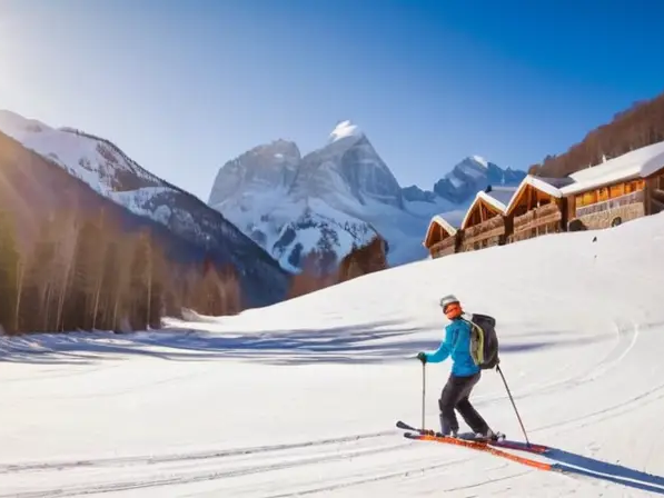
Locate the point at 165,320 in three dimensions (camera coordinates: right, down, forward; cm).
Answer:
(-2028, 872, 6051)

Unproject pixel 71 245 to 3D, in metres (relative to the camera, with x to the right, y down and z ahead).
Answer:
(-21.66, -0.32, 41.04)

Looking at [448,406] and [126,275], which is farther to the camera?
[126,275]

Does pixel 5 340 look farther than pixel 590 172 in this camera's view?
No

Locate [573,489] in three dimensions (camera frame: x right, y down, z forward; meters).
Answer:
(2.56, 2.56, 5.54)

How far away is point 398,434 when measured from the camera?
775 cm

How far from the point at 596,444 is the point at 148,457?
241 inches

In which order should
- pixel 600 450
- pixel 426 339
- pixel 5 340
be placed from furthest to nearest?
pixel 5 340 > pixel 426 339 > pixel 600 450

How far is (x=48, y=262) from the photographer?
3699cm

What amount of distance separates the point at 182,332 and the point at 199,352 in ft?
62.4

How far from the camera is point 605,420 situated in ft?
28.5

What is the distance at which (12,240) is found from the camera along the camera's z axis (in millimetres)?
33183

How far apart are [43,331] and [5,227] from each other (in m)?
7.88

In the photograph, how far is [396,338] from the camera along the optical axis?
23870 mm

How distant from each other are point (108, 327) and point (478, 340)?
138 feet

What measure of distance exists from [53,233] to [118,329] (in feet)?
32.2

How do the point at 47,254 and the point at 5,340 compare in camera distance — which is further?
the point at 47,254

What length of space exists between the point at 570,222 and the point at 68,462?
158ft

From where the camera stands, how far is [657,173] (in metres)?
41.9

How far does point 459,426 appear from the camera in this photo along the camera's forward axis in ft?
27.4

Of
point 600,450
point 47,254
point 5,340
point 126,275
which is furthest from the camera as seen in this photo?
point 126,275

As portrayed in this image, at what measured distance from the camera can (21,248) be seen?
116 ft

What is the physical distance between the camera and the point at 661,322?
815 inches
